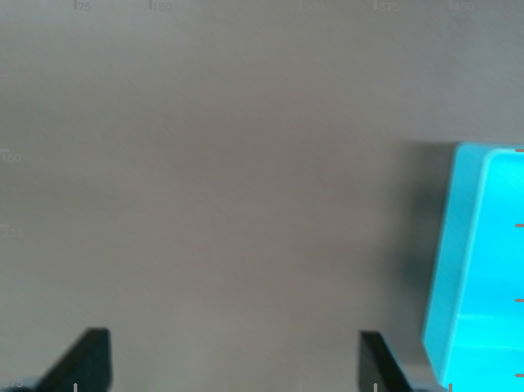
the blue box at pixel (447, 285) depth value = 53.4 cm
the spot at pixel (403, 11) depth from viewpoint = 49.2 cm
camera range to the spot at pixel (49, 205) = 58.3 cm
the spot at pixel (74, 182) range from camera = 57.1 cm
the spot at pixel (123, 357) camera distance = 65.3 cm
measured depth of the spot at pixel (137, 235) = 59.0 cm
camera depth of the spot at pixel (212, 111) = 53.6 cm
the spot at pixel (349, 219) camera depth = 57.1 cm
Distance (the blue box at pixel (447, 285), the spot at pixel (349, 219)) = 14.8 cm
